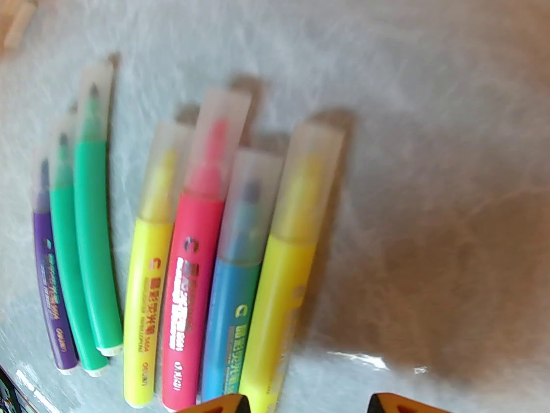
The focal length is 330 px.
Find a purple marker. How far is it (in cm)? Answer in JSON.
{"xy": [48, 269], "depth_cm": 13.5}
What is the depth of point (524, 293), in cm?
9.6
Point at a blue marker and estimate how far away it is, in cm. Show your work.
Location: (228, 318)
Edges: (214, 271), (258, 280)
Size in the image = sqrt((258 - 214)^2 + (280 - 271)^2) = 45 px
Actual size ≈ 1.5 cm
Distance from the camera = focal length * actual size / size in the image = 330 * 1.5 / 45 = 11.0 cm
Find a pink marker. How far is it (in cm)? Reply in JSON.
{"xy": [191, 269], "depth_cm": 10.8}
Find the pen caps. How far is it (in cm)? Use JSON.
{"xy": [219, 126], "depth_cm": 10.6}
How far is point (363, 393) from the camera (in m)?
0.115
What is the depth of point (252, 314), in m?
0.109
